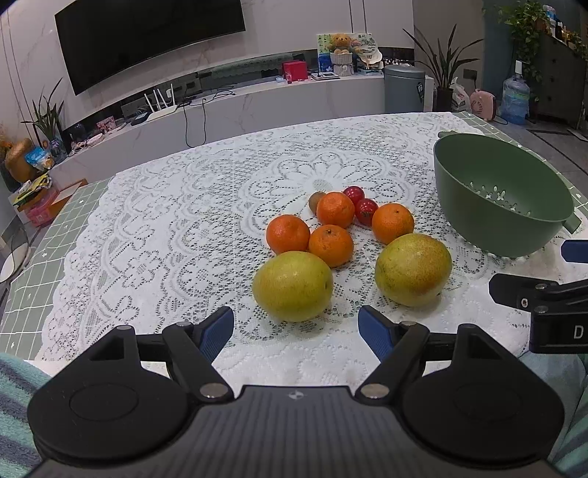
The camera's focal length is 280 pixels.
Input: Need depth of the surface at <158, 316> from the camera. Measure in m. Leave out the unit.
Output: 0.260
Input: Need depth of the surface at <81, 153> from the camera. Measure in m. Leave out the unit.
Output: 1.336
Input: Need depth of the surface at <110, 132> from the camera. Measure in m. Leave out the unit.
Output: 1.461
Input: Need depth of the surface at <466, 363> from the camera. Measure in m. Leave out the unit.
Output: 0.063
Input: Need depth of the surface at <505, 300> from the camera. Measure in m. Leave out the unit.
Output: 0.124
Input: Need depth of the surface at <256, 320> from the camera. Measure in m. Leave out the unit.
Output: 0.247
